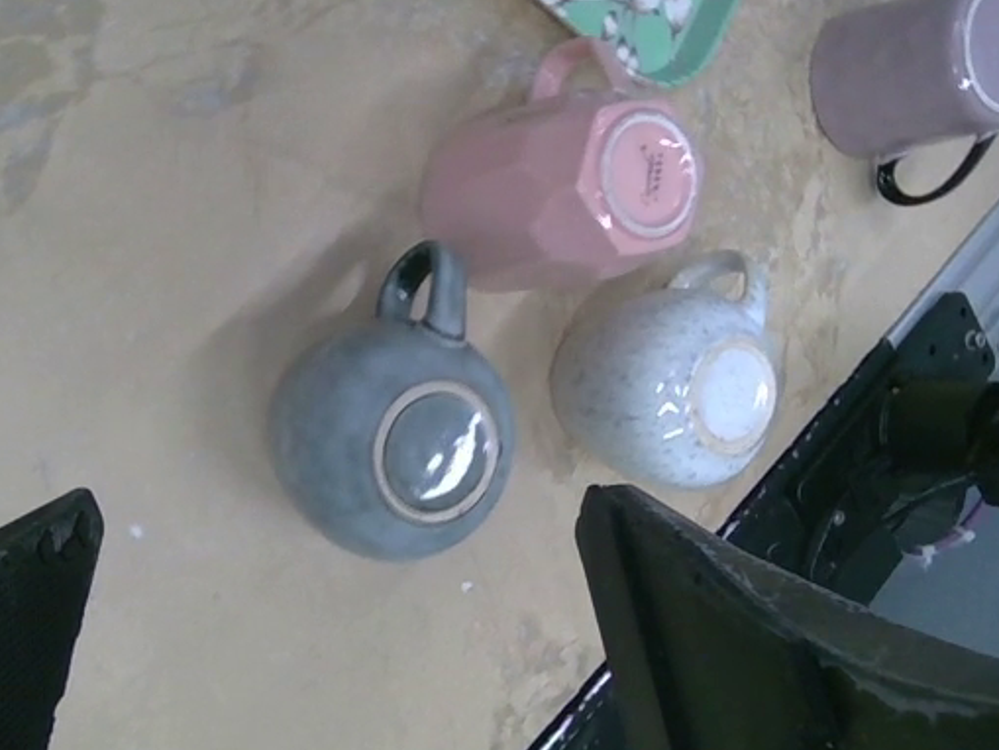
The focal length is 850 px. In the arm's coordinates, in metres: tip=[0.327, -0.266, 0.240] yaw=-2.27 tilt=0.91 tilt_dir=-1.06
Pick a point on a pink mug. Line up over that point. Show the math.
Pink mug: pixel (564, 177)
Where the gripper would land: (161, 421)
Offset right in the image ≈ 0.129 m
Offset up in the image ≈ 0.093 m
Image right, in the arm's axes = (cos(yaw), sin(yaw)) = (cos(-2.27), sin(-2.27)) = (-0.644, -0.765)
Image up, in the arm's axes = (-sin(yaw), cos(yaw)) = (0.765, -0.644)
Move = offset right · image right + offset up · image up = 0.129 · (-0.644, -0.765) + 0.093 · (0.765, -0.644) = (-0.012, -0.159) m
New position = tip + move = (0.327, -0.266) + (-0.012, -0.159) = (0.315, -0.425) m
Distance to move = √((-0.012)² + (-0.159)²) = 0.159 m
Lined up before moving (within 0.02 m)? 0.159 ≥ 0.02, so no
